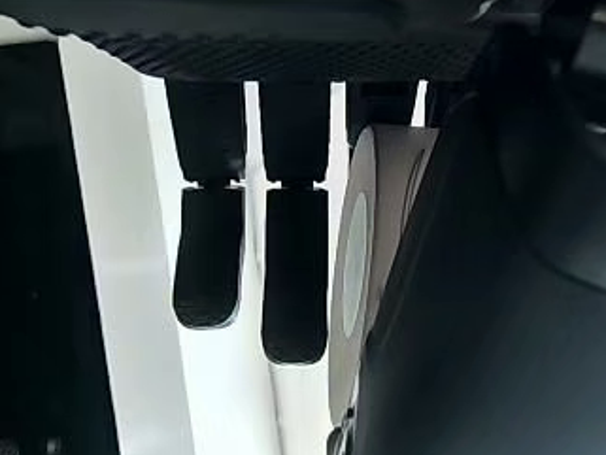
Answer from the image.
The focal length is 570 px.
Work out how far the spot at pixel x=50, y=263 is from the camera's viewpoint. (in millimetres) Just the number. 355
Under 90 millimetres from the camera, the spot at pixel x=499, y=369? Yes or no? Yes
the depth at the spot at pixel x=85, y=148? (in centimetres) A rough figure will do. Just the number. 32
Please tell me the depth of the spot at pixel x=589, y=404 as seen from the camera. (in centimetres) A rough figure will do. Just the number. 7
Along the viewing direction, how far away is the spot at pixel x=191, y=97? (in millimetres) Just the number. 134
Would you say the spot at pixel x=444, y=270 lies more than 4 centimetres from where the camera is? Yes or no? Yes
